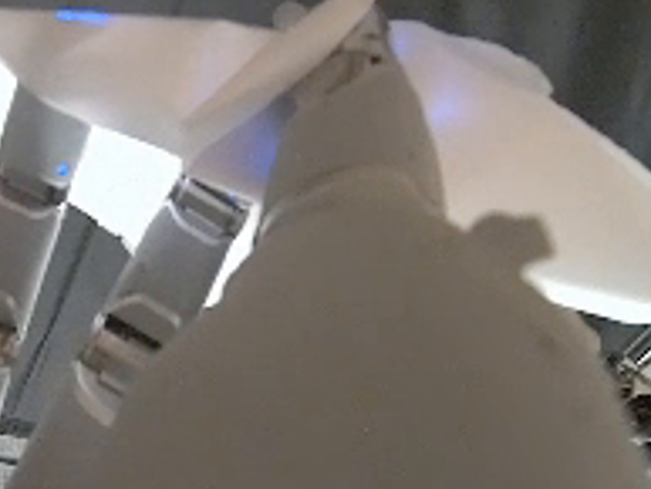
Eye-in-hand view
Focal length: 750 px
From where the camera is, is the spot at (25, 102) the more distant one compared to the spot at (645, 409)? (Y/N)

N

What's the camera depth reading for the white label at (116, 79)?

0.129 meters

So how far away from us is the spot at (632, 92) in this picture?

0.949 meters

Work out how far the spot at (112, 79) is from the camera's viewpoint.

0.129 meters

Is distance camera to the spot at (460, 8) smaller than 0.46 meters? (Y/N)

N

